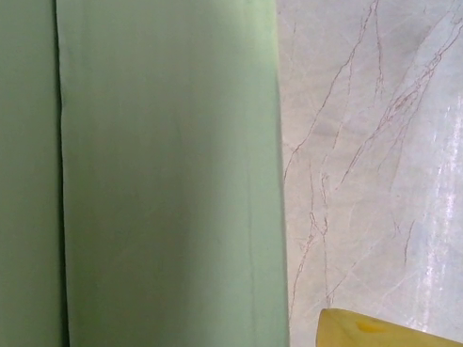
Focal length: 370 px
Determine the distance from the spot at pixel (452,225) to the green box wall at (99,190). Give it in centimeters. ~15.5 cm
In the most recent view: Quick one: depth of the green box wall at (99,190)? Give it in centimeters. ~5.6 cm
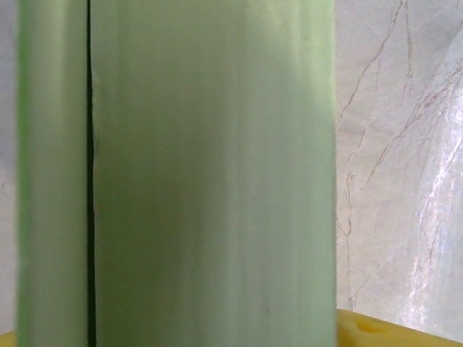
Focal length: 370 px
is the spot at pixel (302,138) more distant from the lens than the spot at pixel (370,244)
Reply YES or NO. NO
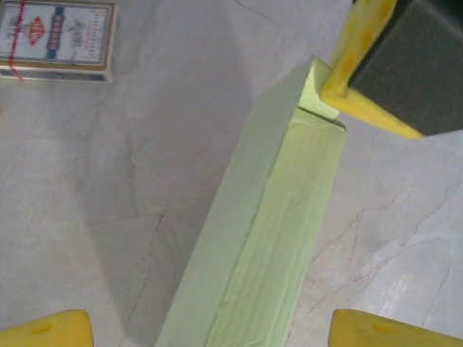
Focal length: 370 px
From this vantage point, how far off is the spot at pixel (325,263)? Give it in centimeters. ~25.4 cm
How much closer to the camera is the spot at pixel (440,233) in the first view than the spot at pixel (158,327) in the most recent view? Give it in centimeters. 7.0 cm
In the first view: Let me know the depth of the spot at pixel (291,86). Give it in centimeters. ~16.9 cm
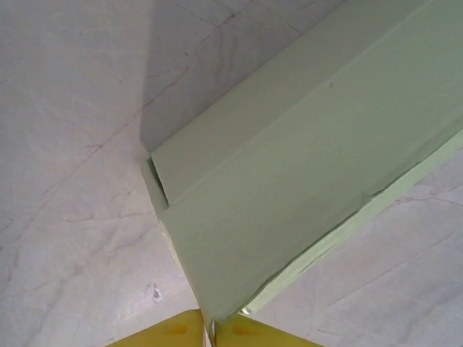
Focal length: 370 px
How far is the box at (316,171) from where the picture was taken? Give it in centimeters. ~9.5 cm
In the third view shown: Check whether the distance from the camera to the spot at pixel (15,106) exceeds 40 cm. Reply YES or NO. NO
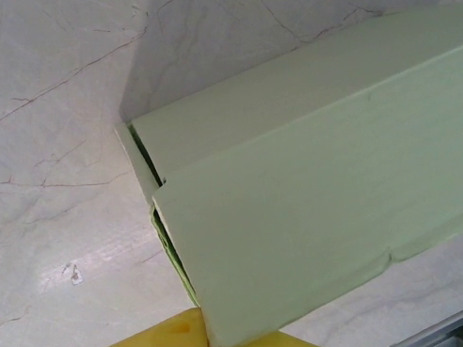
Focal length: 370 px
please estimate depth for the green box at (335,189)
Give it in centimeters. ~8.9 cm
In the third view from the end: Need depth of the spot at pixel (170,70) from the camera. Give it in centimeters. ~28.8 cm
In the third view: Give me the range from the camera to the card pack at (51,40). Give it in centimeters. ~26.5 cm
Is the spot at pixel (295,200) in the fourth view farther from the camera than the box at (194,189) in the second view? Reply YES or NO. YES
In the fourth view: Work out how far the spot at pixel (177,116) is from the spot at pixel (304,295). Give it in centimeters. ~13.9 cm
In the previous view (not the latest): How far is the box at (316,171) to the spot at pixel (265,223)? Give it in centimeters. ~1.9 cm
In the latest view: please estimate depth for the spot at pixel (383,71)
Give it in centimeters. ~10.5 cm
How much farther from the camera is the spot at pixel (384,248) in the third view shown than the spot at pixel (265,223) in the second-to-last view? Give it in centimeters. 17.2 cm
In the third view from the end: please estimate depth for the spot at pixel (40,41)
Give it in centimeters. ~26.4 cm
